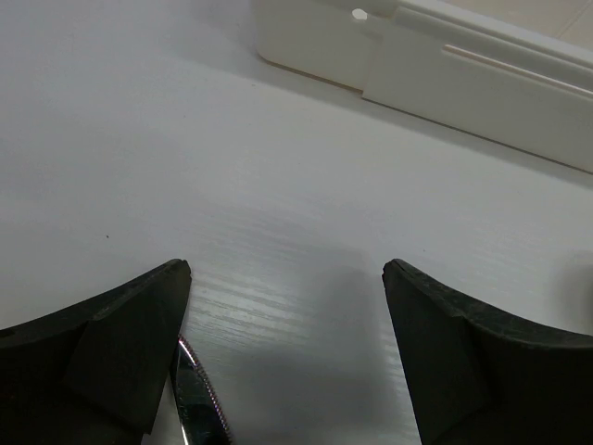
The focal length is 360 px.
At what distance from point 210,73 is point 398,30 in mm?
96

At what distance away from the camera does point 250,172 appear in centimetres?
17.1

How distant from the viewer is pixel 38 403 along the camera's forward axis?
67 millimetres

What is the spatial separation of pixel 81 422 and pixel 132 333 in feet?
0.087

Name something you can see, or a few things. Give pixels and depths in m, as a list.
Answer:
- tray walls [482,83]: 0.161 m

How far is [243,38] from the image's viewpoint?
19.9 cm

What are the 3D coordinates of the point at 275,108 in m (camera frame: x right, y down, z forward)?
(-0.012, -0.061, 0.185)

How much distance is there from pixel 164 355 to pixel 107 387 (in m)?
0.037

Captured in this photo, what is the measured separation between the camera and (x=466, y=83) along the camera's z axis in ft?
0.535

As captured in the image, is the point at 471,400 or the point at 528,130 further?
the point at 528,130

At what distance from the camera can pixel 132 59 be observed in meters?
0.186

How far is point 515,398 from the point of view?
6.3 cm

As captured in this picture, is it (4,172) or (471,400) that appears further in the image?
(4,172)

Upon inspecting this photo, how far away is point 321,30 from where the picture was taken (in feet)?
0.524

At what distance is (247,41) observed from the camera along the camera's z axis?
0.198 meters

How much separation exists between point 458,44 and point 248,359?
152 millimetres

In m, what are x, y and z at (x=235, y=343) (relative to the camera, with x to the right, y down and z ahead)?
(-0.025, 0.046, 0.145)

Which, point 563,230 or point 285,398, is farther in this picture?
point 563,230
